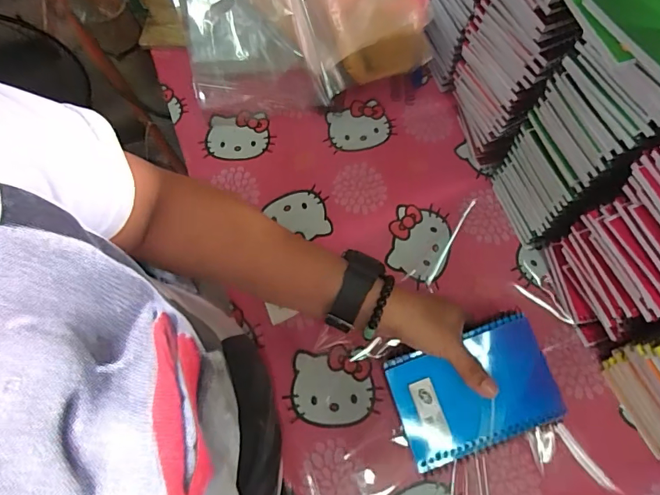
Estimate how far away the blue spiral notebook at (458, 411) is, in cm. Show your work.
Edges: (398, 418), (546, 360)
Actual size ~ 13.4 cm
Size in pixels = sqrt((546 - 398)**2 + (418 - 360)**2) = 159 px
Focal length ~ 440 px
Depth = focal length * actual size / size in pixels = 440 * 13.4 / 159 = 37.1 cm
